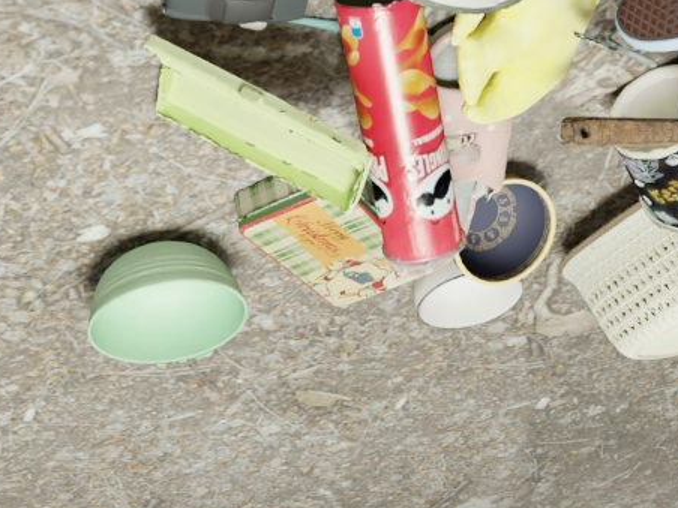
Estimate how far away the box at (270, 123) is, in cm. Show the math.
Edges: (145, 47), (368, 166)
True size parallel to the image plane: about 20.0 cm
Size in pixels = sqrt((368 - 145)^2 + (166 - 47)^2) = 253 px
Focal length: about 1380 px
Depth = focal length * true size / size in pixels = 1380 * 20.0 / 253 = 109.1 cm
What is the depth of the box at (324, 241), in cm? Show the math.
Edges: (252, 183), (390, 289)
True size parallel to the image plane: about 16.9 cm
Size in pixels = sqrt((390 - 252)^2 + (289 - 183)^2) = 174 px
Depth = focal length * true size / size in pixels = 1380 * 16.9 / 174 = 134.0 cm
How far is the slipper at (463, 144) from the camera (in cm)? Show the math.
Edges: (458, 20), (404, 278)
True size parallel to the image plane: about 23.3 cm
Size in pixels = sqrt((458 - 404)^2 + (278 - 20)^2) = 264 px
Depth = focal length * true size / size in pixels = 1380 * 23.3 / 264 = 121.8 cm
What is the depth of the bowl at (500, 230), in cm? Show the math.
Edges: (529, 179), (489, 282)
True size parallel to the image plane: about 10.9 cm
Size in pixels = sqrt((529 - 489)^2 + (282 - 179)^2) = 110 px
Depth = focal length * true size / size in pixels = 1380 * 10.9 / 110 = 136.7 cm
